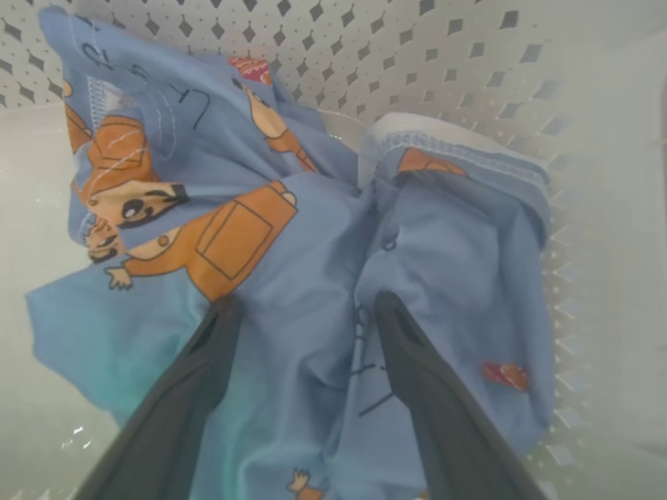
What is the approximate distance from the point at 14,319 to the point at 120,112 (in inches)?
5.39

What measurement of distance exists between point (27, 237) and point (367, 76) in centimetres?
19.1

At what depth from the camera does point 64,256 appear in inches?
6.97

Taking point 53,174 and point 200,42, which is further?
point 53,174

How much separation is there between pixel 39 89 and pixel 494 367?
202 mm

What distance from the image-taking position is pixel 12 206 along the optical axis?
0.17m

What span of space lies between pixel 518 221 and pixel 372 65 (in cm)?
8.0

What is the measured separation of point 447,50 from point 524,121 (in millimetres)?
37

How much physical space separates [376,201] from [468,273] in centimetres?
4.0

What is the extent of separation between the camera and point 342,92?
5.90 inches

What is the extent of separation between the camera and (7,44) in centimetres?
10.7

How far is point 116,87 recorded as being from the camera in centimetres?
11.7

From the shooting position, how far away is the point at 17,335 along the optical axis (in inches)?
6.72

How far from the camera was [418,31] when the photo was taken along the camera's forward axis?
117 millimetres

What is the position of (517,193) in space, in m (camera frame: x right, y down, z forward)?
(0.063, -0.019, 0.120)

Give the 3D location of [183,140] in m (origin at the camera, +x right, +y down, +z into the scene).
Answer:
(-0.055, -0.040, 0.123)

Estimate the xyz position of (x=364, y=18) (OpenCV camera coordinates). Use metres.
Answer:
(0.011, -0.080, 0.117)

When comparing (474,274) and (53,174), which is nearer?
(474,274)

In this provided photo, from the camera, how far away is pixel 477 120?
5.23 inches

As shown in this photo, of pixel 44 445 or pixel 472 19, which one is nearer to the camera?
pixel 472 19

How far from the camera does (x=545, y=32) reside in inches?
3.95
